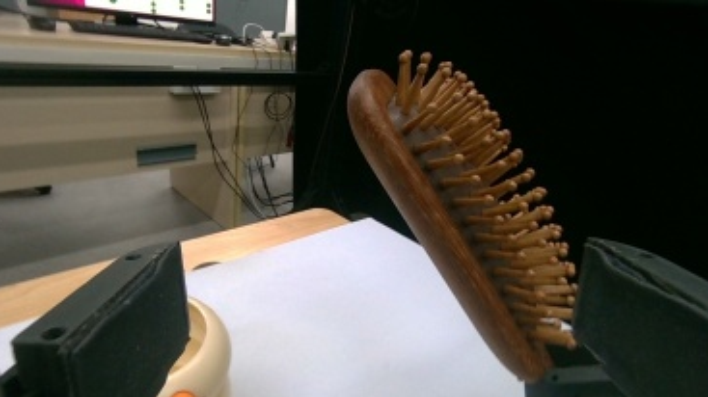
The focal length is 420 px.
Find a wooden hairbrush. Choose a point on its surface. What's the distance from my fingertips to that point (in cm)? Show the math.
Where the fingertips would meet: pixel (372, 259), depth ~ 11.4 cm
Wooden hairbrush: pixel (433, 139), depth ~ 13.1 cm
Ahead = object depth - fingertip depth = 13.1 - 11.4 = 1.7 cm
Right of the fingertips ~ 2.1 cm
Down from the fingertips ~ -3.6 cm
Total distance = sqrt(ahead**2 + right**2 + down**2) = sqrt(1.7**2 + 2.1**2 + (-3.6)**2) = 4.5 cm
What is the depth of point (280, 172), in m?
2.201
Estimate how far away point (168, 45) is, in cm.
129.1
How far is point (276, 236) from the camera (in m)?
0.575
